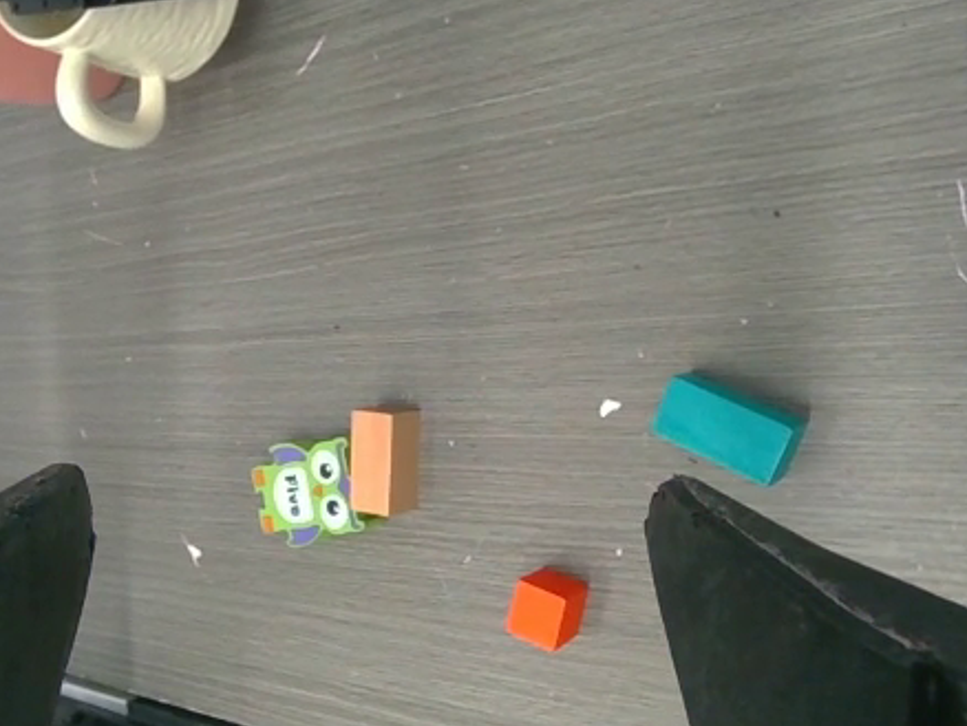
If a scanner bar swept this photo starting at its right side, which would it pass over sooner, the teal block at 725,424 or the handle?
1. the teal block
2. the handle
1.
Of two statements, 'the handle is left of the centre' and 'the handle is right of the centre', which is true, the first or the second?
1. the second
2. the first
2.
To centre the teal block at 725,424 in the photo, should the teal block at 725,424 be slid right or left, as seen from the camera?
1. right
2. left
2.
